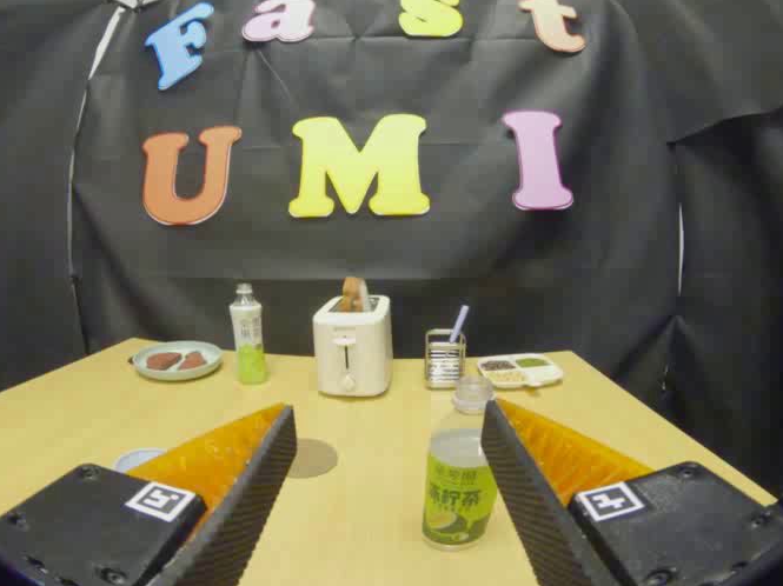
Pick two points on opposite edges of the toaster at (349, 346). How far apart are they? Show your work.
Real size ~ 12.6 cm
Opposite edges: (315, 347), (391, 345)
Size in the image = sqrt((391 - 315)**2 + (347 - 345)**2) = 76 px
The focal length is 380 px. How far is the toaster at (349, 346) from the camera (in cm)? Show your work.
Distance from the camera = focal length * real size / size in the image = 380 * 12.6 / 76 = 63.0 cm
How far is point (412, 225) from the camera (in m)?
0.880
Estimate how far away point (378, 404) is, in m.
0.574
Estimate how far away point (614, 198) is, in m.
0.858
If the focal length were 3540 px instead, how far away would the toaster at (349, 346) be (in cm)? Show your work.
Distance from the camera = focal length * real size / size in the image = 3540 * 12.6 / 76 = 586.9 cm
